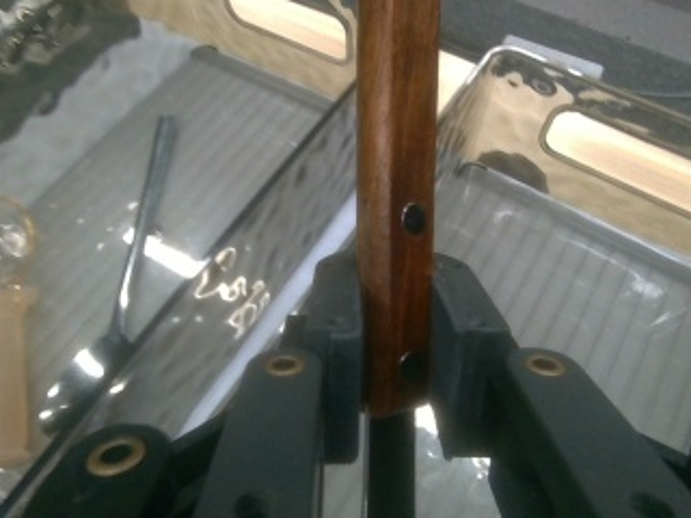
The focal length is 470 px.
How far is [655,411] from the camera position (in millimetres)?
203

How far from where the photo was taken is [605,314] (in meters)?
0.22

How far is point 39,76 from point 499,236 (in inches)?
9.63

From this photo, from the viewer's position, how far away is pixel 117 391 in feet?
0.47

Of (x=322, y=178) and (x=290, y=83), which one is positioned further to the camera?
(x=290, y=83)

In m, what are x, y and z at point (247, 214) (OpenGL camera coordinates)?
(-0.034, 0.015, -0.165)

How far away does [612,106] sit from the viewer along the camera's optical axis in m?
0.19

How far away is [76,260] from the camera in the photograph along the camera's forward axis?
240mm

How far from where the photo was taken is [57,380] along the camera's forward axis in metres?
0.21

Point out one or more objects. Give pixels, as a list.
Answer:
- wooden handle [398, 195]

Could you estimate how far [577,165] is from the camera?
0.23m

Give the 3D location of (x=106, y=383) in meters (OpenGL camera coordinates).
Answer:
(-0.071, -0.037, -0.139)

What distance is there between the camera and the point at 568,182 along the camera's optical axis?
0.780 feet

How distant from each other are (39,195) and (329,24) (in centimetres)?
18.3

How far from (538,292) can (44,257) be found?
0.25m

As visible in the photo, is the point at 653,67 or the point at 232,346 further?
the point at 653,67

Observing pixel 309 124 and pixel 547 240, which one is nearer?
pixel 547 240
